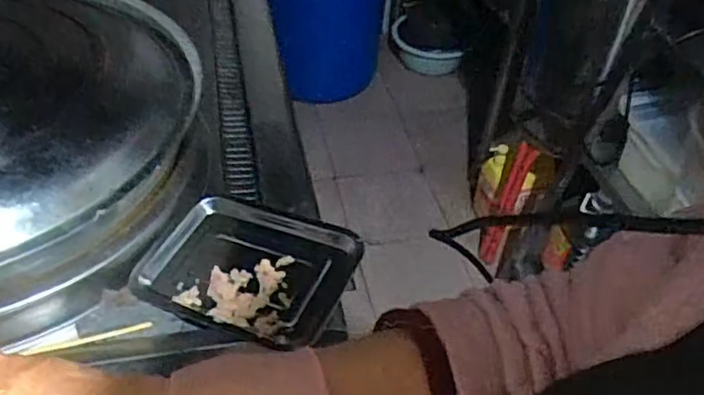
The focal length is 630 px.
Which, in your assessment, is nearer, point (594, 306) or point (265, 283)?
point (594, 306)

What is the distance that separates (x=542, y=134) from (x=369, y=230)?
0.687 meters

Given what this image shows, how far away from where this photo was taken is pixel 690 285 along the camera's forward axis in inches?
8.04

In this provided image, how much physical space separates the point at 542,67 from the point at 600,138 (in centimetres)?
22.4

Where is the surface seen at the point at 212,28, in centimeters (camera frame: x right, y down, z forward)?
(-28.7, -34.8, 128.7)

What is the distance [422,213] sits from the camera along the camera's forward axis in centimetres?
215.8

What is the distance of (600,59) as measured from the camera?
1438 millimetres

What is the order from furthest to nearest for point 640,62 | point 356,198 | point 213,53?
point 356,198, point 640,62, point 213,53

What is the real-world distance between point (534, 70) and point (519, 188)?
46.6 centimetres

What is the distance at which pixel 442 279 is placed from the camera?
2.167 m

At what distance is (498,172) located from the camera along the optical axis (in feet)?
6.099

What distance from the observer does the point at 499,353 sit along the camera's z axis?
0.326m

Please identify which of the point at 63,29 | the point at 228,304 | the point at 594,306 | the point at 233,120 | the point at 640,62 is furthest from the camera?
the point at 640,62

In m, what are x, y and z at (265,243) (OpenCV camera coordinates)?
(-0.113, 0.060, 0.819)

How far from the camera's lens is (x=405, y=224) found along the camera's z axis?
2.122 meters

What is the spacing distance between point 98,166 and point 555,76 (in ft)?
3.776

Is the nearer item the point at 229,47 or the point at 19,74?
the point at 19,74

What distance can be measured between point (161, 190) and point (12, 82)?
0.219 metres

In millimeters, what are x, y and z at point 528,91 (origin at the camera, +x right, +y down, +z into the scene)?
(448, -269, 1586)

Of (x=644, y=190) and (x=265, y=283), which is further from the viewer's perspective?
(x=644, y=190)

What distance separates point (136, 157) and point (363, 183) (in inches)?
54.39

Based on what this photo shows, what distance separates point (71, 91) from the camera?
78.6 cm

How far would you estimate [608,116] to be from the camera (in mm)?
1396
